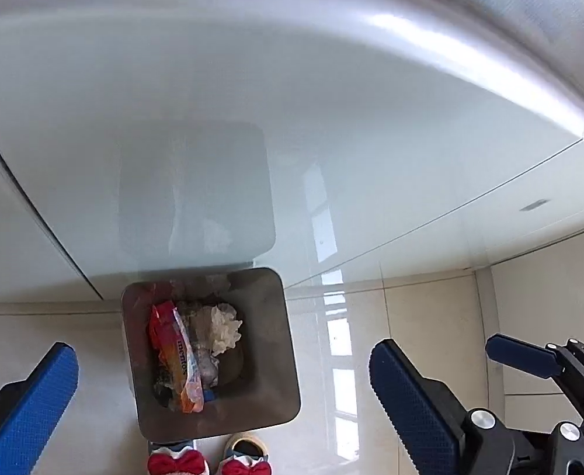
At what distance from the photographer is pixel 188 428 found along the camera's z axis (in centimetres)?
38.3

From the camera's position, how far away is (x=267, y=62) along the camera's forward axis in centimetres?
11.4

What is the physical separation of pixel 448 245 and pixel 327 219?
338 millimetres

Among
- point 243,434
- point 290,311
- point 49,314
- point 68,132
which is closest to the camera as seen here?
point 68,132

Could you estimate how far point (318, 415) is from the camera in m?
0.80

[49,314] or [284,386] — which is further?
[49,314]

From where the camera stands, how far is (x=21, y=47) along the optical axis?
0.245 ft

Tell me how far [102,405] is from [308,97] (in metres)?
0.73

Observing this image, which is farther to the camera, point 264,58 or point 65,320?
point 65,320

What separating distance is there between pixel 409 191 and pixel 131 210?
0.21 metres

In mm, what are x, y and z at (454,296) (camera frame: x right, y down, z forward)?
(536, 185, 1082)

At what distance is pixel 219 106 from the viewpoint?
13.4cm

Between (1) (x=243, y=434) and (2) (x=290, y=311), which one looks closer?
(1) (x=243, y=434)

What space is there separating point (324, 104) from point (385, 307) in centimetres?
88.2

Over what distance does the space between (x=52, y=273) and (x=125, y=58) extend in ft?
1.21

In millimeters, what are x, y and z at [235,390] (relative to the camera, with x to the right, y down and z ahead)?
(-77, 227, 495)

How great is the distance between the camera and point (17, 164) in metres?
0.14

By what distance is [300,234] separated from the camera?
35.5 cm

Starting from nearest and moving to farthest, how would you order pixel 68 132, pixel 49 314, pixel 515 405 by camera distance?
pixel 68 132 → pixel 49 314 → pixel 515 405

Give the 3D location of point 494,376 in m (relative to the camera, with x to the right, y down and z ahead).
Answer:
(0.734, 0.470, 1.055)

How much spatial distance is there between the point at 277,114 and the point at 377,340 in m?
0.87

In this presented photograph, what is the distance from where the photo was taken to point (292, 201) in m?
0.26

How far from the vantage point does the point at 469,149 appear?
0.21 m
